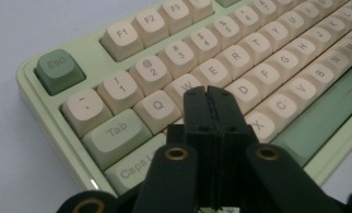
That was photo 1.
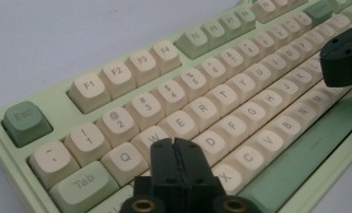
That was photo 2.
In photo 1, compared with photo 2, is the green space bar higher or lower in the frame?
higher
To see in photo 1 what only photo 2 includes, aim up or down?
up
